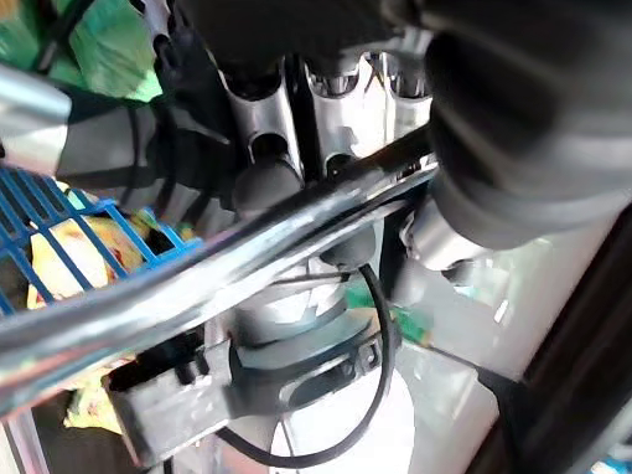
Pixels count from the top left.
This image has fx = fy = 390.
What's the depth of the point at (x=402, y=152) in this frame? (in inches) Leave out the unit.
4.0
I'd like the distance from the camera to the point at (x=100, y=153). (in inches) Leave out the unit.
4.4
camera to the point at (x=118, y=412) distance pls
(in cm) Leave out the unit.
14.2
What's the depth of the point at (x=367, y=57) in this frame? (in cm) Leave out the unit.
11.0
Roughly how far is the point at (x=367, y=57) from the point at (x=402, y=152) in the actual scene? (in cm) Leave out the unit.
2.9
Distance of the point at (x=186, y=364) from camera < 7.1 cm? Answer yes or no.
no
